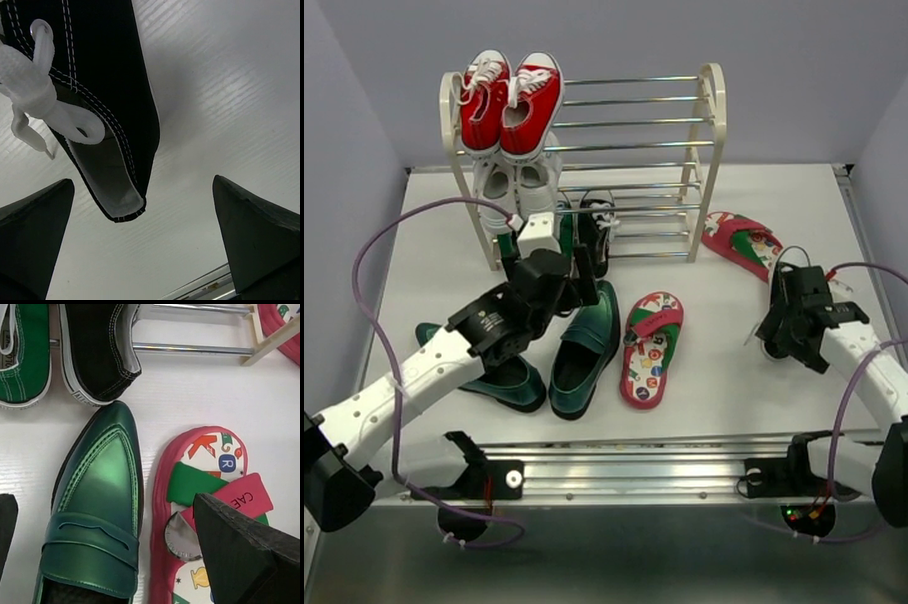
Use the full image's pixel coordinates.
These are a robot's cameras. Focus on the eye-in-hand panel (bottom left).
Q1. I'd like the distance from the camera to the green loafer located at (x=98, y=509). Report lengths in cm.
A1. Close to 29.4cm.

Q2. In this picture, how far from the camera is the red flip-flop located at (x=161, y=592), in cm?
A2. I'd estimate 33.7cm.

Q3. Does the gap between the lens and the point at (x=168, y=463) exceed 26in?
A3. no

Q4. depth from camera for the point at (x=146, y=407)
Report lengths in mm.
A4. 401mm, roughly.

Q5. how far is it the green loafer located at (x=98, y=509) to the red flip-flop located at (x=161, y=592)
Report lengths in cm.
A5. The distance is about 11.9cm.

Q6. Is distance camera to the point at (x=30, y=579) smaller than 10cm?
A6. no

